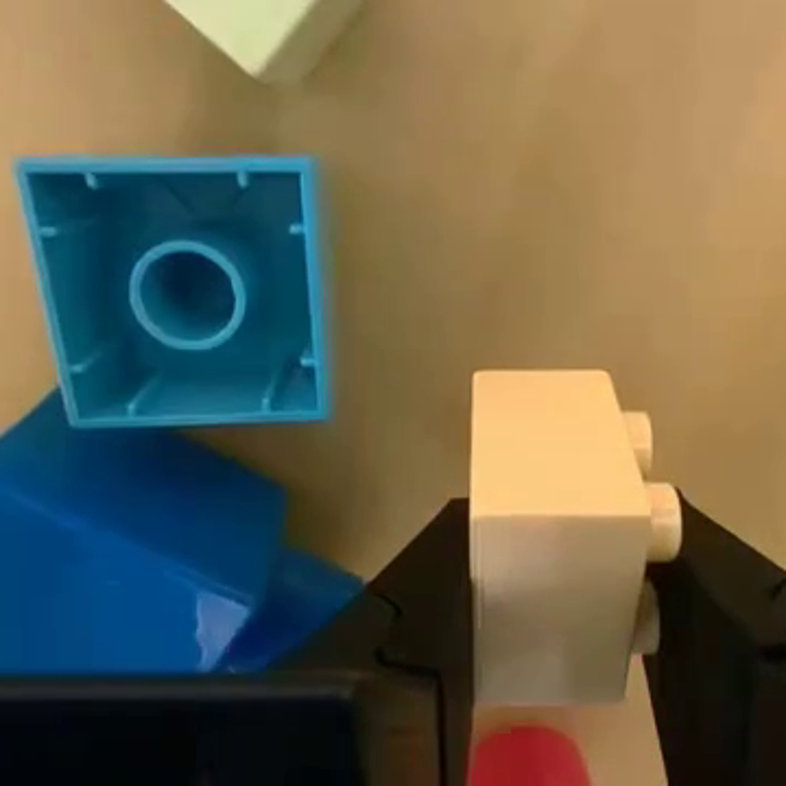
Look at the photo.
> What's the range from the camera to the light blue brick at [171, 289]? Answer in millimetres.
86 mm
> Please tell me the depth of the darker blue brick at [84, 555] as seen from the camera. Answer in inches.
3.2 in
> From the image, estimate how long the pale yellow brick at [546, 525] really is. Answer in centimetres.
4.4 cm
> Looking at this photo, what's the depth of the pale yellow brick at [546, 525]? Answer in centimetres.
7.4 cm
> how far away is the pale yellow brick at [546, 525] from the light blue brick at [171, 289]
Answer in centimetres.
5.3 cm
